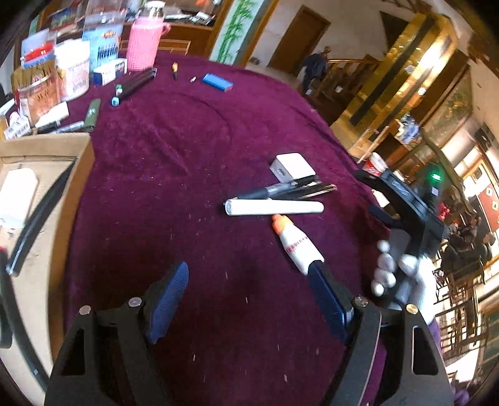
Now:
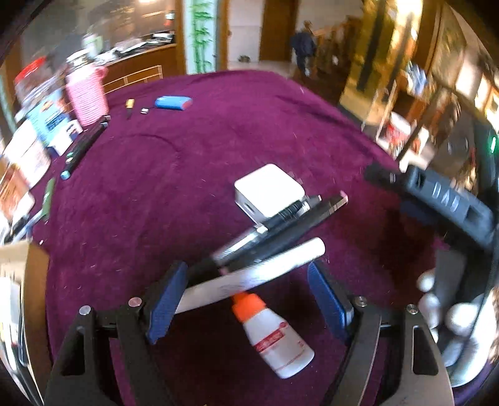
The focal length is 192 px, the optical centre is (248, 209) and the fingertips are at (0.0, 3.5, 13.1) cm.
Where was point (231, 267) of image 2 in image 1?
[275, 198]
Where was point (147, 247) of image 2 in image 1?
[208, 176]
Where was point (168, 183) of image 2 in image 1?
[222, 140]
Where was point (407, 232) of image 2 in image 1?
[369, 225]
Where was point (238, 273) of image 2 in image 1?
[278, 201]
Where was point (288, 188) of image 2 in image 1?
[307, 168]
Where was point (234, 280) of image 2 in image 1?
[276, 204]
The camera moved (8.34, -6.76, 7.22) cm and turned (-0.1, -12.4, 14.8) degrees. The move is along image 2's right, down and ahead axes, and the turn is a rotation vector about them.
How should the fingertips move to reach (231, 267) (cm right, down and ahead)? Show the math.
Match in image 1: (275, 198)
Lens distortion: small
With the camera's turn undone = (275, 198) rotated by (0.1, 12.4, -14.8) degrees = (315, 185)
Parallax in x = 315 − 231 = 84 px
Pixels from centre = 315 − 248 = 67 px
Depth = (focal length × move right − pixels from centre × move ahead) / parallax = (192 × 8.34 − 67 × 7.22) / 84 = (1601.28 − 483.74) / 84 = 1117.54 / 84 = 13.3 cm
Right of the camera = (x − centre x) × depth / focal length = (231 − 248) × 13.3 / 192 = -1.2 cm
Down from the camera = (y − centre y) × depth / focal length = (267 − 209) × 13.3 / 192 = 4.0 cm
From the fingertips = (right, down, depth) − fingertips = (-1.2, 4.0, 13.3) − (0.0, 3.5, 13.1) = (-1.2, 0.5, 0.2) cm
If I closed now, would that point be between the fingertips? yes
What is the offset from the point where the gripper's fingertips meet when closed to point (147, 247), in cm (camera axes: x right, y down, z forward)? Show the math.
Match in image 1: (208, 176)
Lens distortion: too large to triangulate
Estimated depth ≈ 15.4 cm
Right of the camera ≈ -9.1 cm
Down from the camera ≈ 3.4 cm
From the fingertips = (right, down, depth) − fingertips = (-9.1, 3.4, 15.4) − (0.0, 3.5, 13.1) = (-9.1, -0.1, 2.3) cm
If I closed now, would that point be between the fingertips? no
